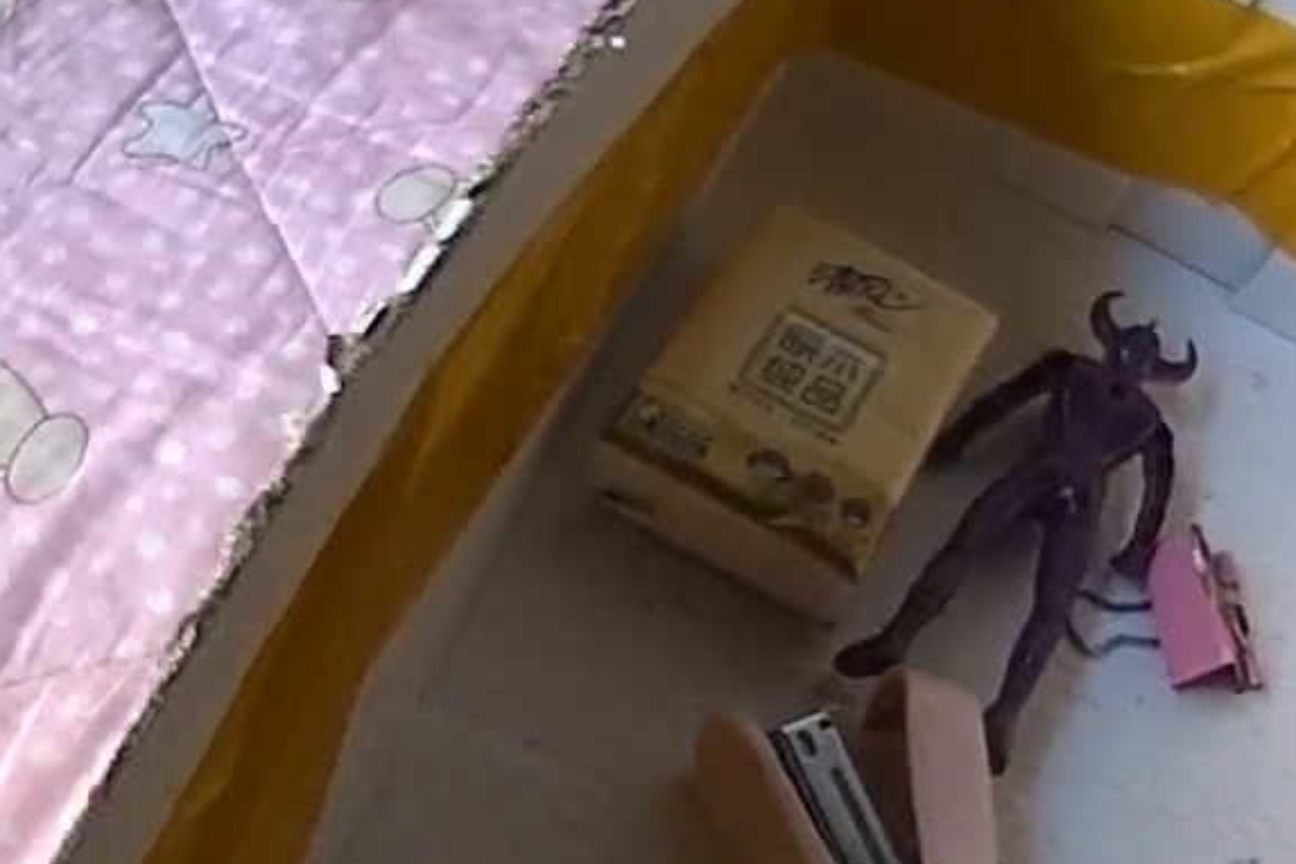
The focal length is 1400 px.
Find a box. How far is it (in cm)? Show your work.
Location: (774, 439)
Endpoints: (669, 338), (916, 472)
Size in pixels = sqrt((916 - 669)^2 + (472 - 338)^2) = 281 px
Real size: about 5.3 cm
Distance = focal length * real size / size in pixels = 1400 * 5.3 / 281 = 26.4 cm
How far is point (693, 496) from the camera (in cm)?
25.0
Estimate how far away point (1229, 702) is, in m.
0.291
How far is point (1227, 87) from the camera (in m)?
0.292
